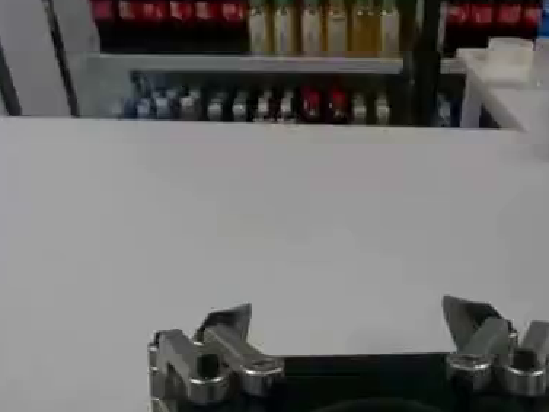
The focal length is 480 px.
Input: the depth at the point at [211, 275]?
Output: 40.4 centimetres
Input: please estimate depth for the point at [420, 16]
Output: 116.5 centimetres
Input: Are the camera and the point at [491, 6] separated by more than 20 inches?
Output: Yes
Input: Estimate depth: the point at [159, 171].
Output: 58.5 centimetres
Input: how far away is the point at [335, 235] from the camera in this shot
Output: 44.6 centimetres
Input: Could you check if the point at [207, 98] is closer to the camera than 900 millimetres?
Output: No
